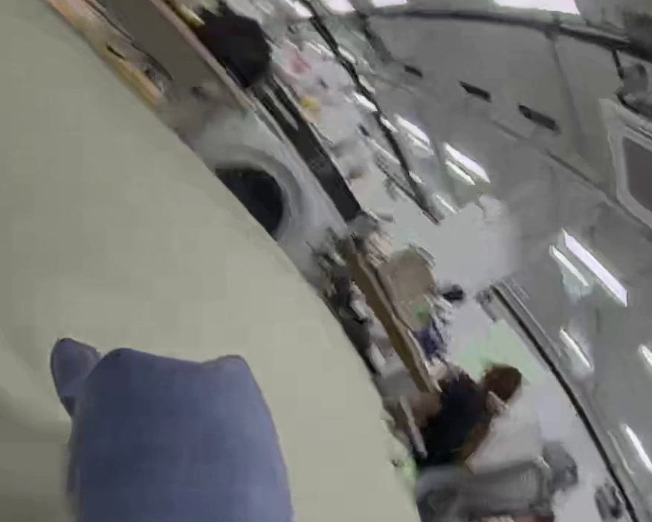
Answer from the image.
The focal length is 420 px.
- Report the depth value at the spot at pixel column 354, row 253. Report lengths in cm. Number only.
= 161
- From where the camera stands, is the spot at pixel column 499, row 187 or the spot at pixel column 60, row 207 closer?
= spot at pixel column 60, row 207
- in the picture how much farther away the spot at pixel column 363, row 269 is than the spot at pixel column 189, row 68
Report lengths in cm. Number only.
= 57
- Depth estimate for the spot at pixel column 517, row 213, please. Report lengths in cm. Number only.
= 685
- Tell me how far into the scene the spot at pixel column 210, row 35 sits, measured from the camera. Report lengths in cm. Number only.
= 109
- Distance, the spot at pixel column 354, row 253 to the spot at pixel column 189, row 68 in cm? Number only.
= 87
